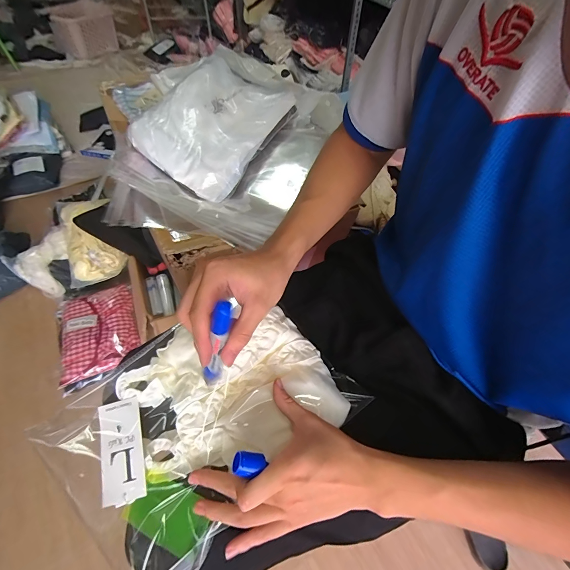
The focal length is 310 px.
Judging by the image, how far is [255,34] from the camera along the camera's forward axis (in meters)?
1.974

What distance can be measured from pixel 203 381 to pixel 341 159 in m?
0.321

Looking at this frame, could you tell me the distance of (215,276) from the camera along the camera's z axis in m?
0.278

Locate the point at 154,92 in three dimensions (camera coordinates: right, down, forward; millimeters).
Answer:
(-303, -447, 709)

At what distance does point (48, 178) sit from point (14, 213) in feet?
0.696

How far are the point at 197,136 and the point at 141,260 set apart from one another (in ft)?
1.471

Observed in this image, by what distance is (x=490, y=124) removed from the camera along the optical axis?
208mm

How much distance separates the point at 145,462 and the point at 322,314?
0.277 meters

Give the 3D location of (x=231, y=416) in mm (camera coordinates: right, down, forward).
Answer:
(-59, 145, 338)

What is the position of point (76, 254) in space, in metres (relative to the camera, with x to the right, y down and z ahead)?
(-0.682, -0.100, 1.000)

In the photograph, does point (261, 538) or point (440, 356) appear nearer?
point (261, 538)

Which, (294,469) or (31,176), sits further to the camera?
(31,176)

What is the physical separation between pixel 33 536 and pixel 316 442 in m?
0.898

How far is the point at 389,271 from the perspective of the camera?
37.9 cm

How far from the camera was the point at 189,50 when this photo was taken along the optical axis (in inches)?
77.01

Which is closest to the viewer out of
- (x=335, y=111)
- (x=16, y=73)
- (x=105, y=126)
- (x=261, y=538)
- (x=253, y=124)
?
(x=261, y=538)

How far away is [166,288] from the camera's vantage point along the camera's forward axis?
85.0cm

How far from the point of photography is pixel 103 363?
33.85 inches

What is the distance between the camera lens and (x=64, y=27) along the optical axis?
200.7 centimetres

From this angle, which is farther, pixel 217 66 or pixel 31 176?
pixel 31 176

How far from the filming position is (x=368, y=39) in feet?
4.755

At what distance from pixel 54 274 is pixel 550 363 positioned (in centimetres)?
128.1

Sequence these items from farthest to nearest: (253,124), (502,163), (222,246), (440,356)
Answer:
(253,124), (222,246), (440,356), (502,163)
